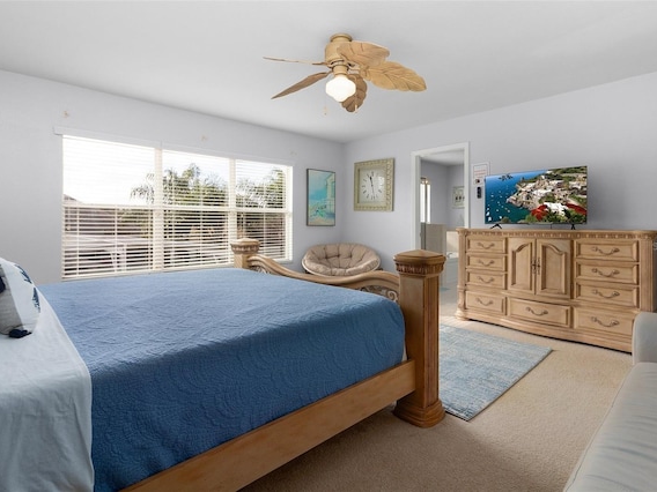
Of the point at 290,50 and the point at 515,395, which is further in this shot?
the point at 290,50

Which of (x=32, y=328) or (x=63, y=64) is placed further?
(x=63, y=64)

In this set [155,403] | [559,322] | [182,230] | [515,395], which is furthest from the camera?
[182,230]

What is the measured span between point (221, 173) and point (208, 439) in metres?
3.98

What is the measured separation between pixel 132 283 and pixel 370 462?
71.2 inches

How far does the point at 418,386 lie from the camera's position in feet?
6.61

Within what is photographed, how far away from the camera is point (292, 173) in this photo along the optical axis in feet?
17.8

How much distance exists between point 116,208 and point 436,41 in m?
3.45

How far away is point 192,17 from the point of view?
2434mm

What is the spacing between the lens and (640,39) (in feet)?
9.02

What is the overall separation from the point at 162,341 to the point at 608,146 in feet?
13.8

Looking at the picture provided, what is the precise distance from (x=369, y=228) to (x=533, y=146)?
8.16 feet

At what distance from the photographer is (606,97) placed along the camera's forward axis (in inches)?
141

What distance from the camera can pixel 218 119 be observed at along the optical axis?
15.1ft

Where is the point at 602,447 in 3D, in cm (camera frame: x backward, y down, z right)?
(-104, 56, 76)

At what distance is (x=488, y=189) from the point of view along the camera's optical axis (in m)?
4.12

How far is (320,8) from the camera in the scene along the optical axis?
2.33 metres

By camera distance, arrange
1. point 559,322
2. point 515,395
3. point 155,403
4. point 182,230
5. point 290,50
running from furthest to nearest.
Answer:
point 182,230 → point 559,322 → point 290,50 → point 515,395 → point 155,403

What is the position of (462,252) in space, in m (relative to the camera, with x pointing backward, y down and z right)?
(-4.21, 0.07, 1.51)

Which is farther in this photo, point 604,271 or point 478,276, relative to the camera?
point 478,276

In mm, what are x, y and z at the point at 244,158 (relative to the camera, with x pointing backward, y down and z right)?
(-4884, -1148, -1102)

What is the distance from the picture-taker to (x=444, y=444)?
1848mm

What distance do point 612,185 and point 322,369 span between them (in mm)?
3605
